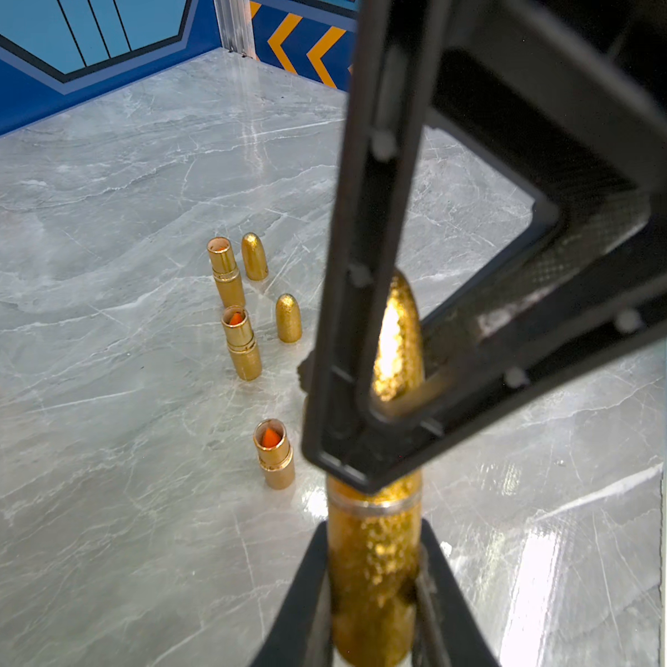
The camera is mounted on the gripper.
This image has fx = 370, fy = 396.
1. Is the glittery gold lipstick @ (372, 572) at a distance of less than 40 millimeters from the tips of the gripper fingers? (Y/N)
Y
